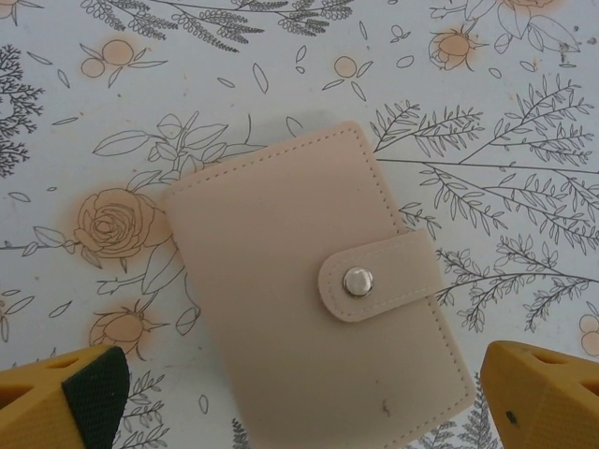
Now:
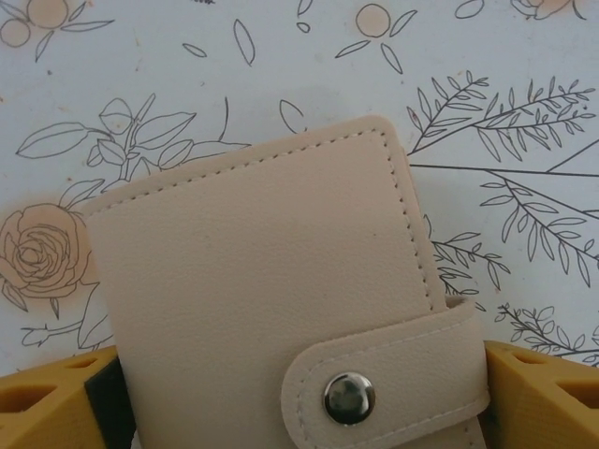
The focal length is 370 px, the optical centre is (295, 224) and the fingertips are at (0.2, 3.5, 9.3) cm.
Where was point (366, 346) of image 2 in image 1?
[364, 252]
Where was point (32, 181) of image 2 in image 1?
[105, 172]
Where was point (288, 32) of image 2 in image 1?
[290, 72]
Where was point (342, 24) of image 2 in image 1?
[325, 69]
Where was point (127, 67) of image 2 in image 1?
[177, 93]
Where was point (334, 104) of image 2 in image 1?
[323, 119]
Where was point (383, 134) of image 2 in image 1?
[355, 131]
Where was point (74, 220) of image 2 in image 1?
[138, 200]
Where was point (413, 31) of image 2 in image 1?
[371, 74]
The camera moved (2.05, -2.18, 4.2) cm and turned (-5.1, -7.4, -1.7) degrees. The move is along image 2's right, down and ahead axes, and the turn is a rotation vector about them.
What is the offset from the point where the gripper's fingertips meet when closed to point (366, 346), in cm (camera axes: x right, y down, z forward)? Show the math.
Match in image 1: (364, 252)
Lens distortion: small
Without the rotation = (364, 252) rotated by (5.1, 7.4, 1.7) degrees = (414, 222)
Parallax in y = 222 - 346 = -124 px
Pixels from centre = 222 - 224 = -2 px
Depth = (focal length · move down - pixels from centre · move ahead) / parallax = (370 · (-2.18) - (-2) · 4.2) / (-124) = (-806.6 - (-8.4)) / (-124) = -798.2 / (-124) = 6.4 cm
Right of the camera = (x - centre x) · depth / focal length = (366 - 295) · 6.4 / 370 = 1.2 cm
Down from the camera = (y - centre y) · depth / focal length = (346 - 224) · 6.4 / 370 = 2.1 cm
Offset = (right, down, depth) - fingertips = (1.2, 2.1, 6.4) - (0.2, 3.5, 9.3) = (1.0, -1.4, -2.9) cm
Between the fingers? no
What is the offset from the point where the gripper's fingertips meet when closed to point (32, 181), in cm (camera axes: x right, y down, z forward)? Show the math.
Match in image 1: (105, 172)
Lens distortion: small
Without the rotation = (105, 172) rotated by (5.1, 7.4, 1.7) degrees = (161, 137)
Parallax in x = 161 - 32 = 129 px
Pixels from centre = 161 - 295 = -134 px
Depth = (focal length · move right - pixels from centre · move ahead) / parallax = (370 · 2.05 - (-134) · 4.2) / 129 = (758.5 - (-562.8)) / 129 = 1321.3 / 129 = 10.2 cm
Right of the camera ≈ -7.4 cm
Down from the camera ≈ -1.2 cm
Offset = (right, down, depth) - fingertips = (-7.4, -1.2, 10.2) - (0.2, 3.5, 9.3) = (-7.6, -4.7, 0.9) cm
Between the fingers? no
